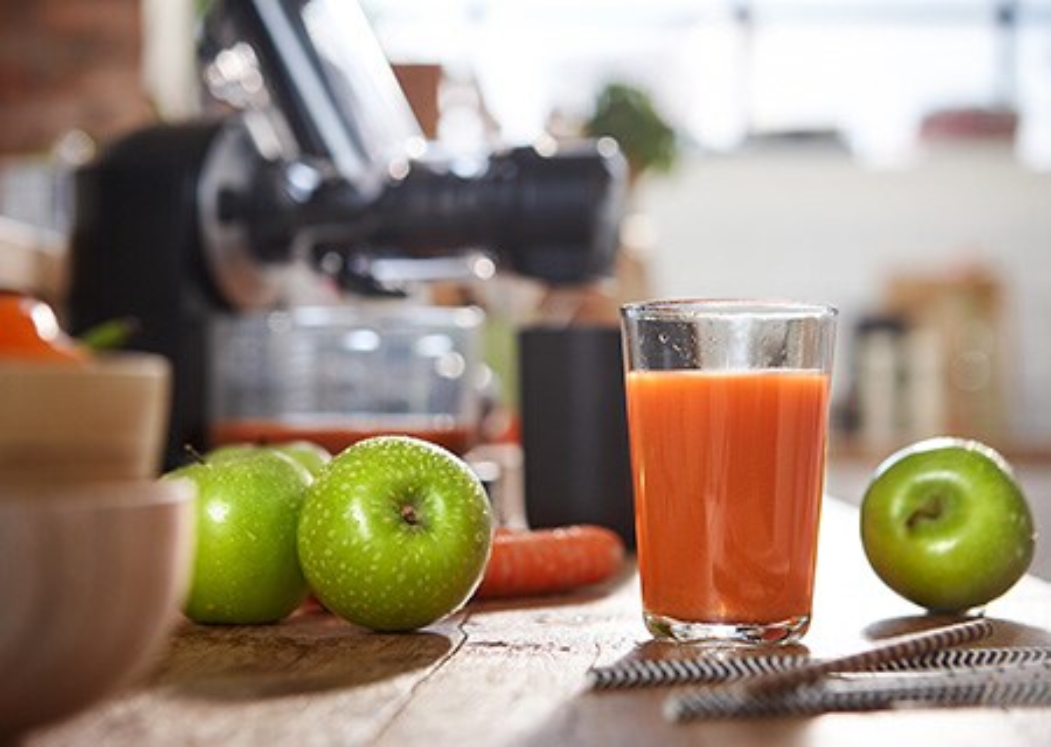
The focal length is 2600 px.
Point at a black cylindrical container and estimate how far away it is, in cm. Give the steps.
Location: (575, 428)
Edges: (564, 327), (585, 521)
Span in the image = √((585 − 564)² + (521 − 327)²) = 195 px
Real span ≈ 10.5 cm
Distance = focal length × real span / span in the image = 2600 × 10.5 / 195 = 140.0 cm
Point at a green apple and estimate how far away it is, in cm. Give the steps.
Location: (395, 533)
Edges: (335, 612), (456, 456)
Span in the image = √((456 − 335)² + (612 − 456)²) = 197 px
Real span ≈ 7.7 cm
Distance = focal length × real span / span in the image = 2600 × 7.7 / 197 = 101.6 cm
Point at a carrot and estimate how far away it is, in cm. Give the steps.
Location: (550, 561)
Edges: (482, 577), (622, 547)
Span in the image = √((622 − 482)² + (577 − 547)²) = 143 px
Real span ≈ 6.3 cm
Distance = focal length × real span / span in the image = 2600 × 6.3 / 143 = 114.5 cm
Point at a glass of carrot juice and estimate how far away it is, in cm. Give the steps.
Location: (727, 463)
Edges: (727, 302), (727, 640)
Span in the image = 640 − 302 = 338 px
Real span ≈ 13.1 cm
Distance = focal length × real span / span in the image = 2600 × 13.1 / 338 = 100.8 cm
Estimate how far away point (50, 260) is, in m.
1.82
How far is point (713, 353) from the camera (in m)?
1.01
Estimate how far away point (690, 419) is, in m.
1.01
